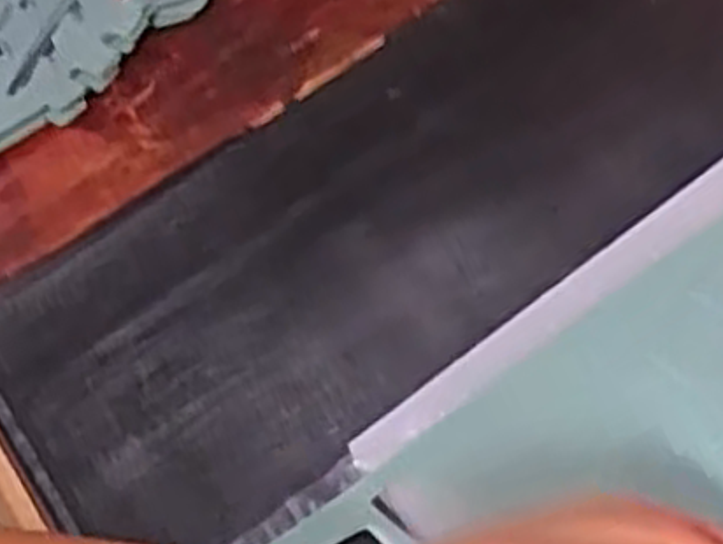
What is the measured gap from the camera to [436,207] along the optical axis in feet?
1.853

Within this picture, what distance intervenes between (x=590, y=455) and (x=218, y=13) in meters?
0.332

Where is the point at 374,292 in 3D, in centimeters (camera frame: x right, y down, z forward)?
(0.5, 0.9, 55.2)

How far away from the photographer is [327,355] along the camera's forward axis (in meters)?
0.540

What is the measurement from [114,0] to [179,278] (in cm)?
18.3

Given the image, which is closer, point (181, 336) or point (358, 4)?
point (181, 336)

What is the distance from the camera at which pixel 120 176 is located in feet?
2.047

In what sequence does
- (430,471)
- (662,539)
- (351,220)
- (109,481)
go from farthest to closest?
1. (351,220)
2. (109,481)
3. (430,471)
4. (662,539)

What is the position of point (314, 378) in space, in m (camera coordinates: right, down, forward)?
(-0.020, 0.045, 0.534)

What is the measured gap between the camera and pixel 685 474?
456mm

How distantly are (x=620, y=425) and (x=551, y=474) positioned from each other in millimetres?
31

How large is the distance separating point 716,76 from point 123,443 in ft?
1.001

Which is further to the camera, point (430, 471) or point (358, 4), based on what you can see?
point (358, 4)

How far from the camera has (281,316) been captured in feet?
1.821

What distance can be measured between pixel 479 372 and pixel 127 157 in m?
0.230

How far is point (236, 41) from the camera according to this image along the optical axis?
65.8 centimetres

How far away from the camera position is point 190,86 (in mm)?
644

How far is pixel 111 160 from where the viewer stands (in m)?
0.628

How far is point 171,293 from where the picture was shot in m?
0.566

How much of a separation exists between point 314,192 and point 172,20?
0.150 m

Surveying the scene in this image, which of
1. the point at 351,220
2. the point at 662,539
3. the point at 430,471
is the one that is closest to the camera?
the point at 662,539

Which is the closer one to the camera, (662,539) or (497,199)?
(662,539)

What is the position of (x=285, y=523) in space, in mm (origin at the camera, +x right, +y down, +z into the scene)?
(-28, 94, 467)
